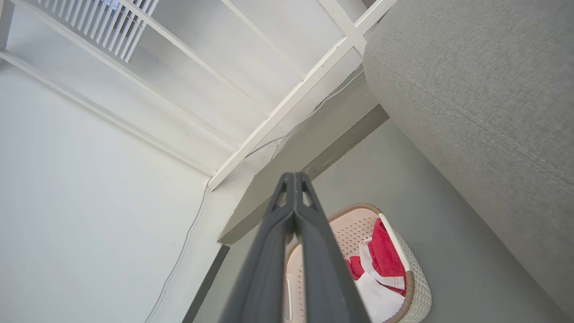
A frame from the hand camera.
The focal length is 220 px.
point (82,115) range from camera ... 77.3 cm.
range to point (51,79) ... 71.8 cm.
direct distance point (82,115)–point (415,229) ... 111.4 cm.
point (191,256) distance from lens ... 98.2 cm.
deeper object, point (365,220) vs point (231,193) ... Point (231,193).
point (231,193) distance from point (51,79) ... 79.3 cm.
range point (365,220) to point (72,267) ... 100.7 cm.
